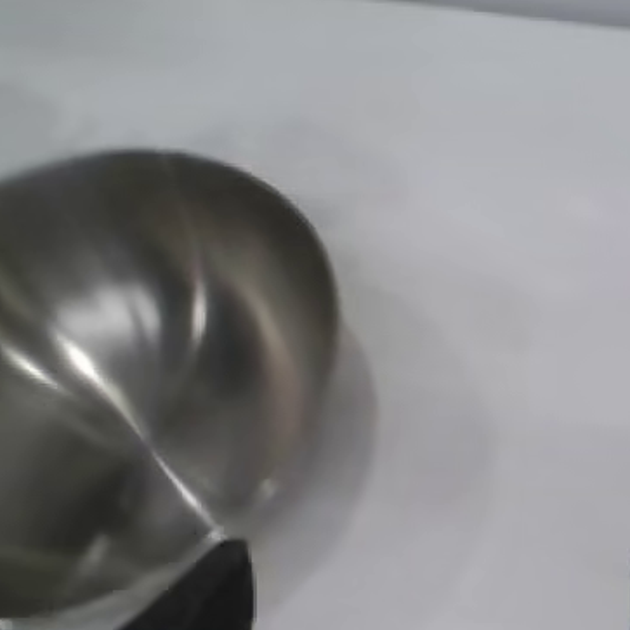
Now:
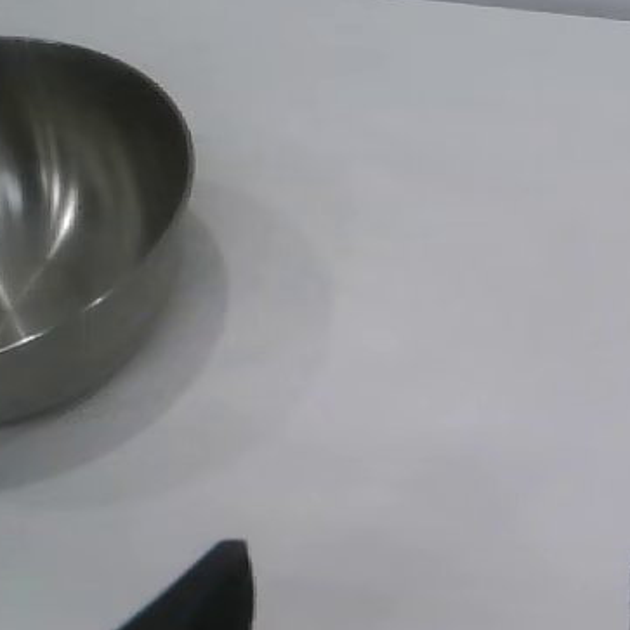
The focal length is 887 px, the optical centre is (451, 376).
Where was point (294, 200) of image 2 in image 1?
[456, 323]
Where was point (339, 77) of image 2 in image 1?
[519, 151]
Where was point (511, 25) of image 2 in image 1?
out of view
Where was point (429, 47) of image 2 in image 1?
[627, 108]
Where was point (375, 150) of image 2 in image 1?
[553, 255]
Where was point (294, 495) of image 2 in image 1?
out of view
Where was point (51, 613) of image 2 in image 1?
out of view
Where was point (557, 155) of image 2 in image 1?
out of view
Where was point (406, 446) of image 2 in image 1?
out of view
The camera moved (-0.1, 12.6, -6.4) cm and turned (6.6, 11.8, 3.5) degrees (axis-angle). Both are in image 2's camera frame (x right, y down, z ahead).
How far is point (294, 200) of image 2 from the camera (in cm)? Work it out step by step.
In image 1: (456, 323)
Lens distortion: small
Corrected for the turn = (456, 323) rotated by (-6.6, -11.8, -3.5) degrees = (271, 431)
Parallax in y = 431 - 200 = 231 px
Pixels from centre = 431 - 376 = 55 px
Depth = (focal length × move down - pixels from centre × move ahead) / parallax = (887 × 12.6 - 55 × (-6.4)) / 231 = (11176.2 - (-352)) / 231 = 11528.2 / 231 = 49.9 cm
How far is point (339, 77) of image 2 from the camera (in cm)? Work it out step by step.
In image 1: (519, 151)
Lens distortion: small
Corrected for the turn = (519, 151) rotated by (-6.6, -11.8, -3.5) degrees = (325, 258)
Parallax in y = 258 - 77 = 181 px
Pixels from centre = 258 - 376 = -118 px
Depth = (focal length × move down - pixels from centre × move ahead) / parallax = (887 × 12.6 - (-118) × (-6.4)) / 181 = (11176.2 - 755.2) / 181 = 10421 / 181 = 57.6 cm
